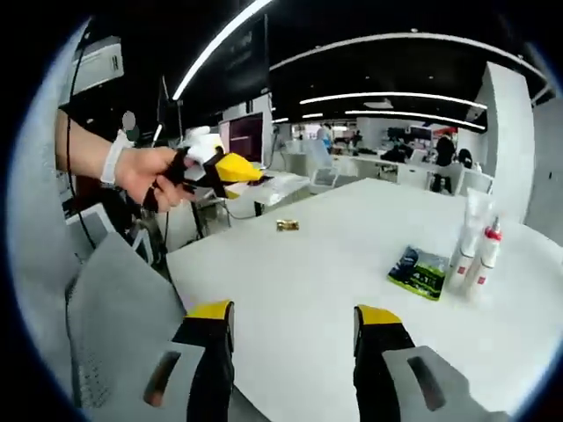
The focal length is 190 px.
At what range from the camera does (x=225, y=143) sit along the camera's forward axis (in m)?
0.81

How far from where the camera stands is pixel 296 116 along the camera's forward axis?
5238mm

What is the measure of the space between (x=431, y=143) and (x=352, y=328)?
5251mm

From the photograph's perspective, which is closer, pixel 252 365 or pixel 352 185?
pixel 252 365

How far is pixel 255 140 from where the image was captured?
690mm

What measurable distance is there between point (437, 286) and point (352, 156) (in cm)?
252.1

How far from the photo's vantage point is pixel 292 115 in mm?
5218

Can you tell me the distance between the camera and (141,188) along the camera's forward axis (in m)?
0.19

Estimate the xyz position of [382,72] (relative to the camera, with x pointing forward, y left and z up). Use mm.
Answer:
(2589, -1830, 3055)

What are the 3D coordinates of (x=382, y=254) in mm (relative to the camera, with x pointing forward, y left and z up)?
(374, -196, -75)

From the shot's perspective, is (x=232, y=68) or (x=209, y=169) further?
(x=232, y=68)

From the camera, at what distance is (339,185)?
198.8cm

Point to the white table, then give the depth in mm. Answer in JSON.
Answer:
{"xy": [334, 264], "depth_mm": 358}

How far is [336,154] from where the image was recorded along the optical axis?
273.0 cm

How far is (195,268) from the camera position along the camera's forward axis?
350 millimetres

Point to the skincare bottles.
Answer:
(475,244)

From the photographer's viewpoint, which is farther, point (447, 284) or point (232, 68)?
point (232, 68)

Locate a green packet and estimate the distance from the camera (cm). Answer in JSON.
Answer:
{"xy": [419, 272], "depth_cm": 29.8}

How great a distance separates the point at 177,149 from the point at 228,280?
24.3cm

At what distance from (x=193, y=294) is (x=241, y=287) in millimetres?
91
